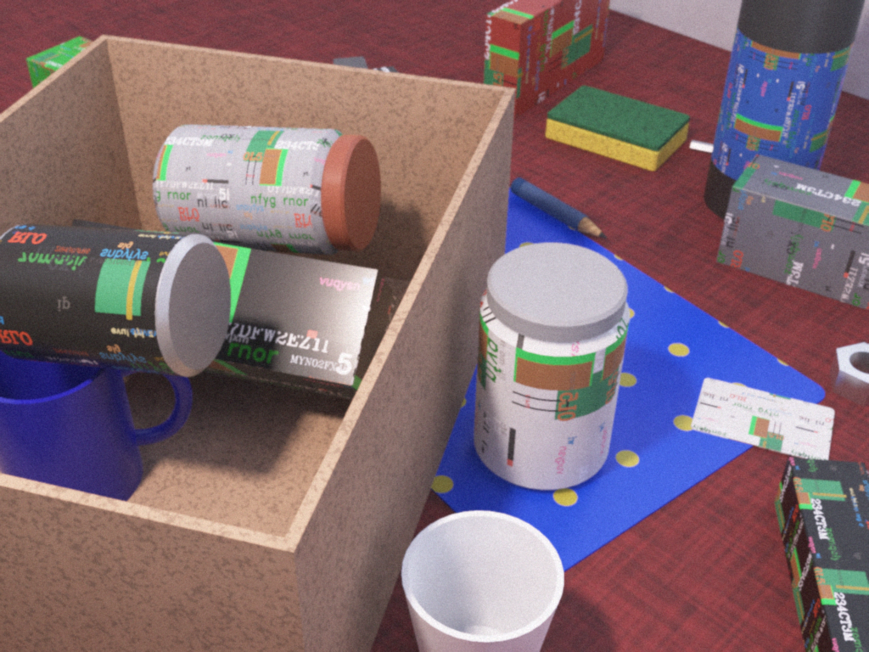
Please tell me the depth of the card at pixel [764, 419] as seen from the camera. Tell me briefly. 27.4 in.
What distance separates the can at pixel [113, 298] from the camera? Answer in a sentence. The depth is 20.5 in.
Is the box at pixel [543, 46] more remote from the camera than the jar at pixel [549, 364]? yes
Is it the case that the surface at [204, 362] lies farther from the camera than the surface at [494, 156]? no
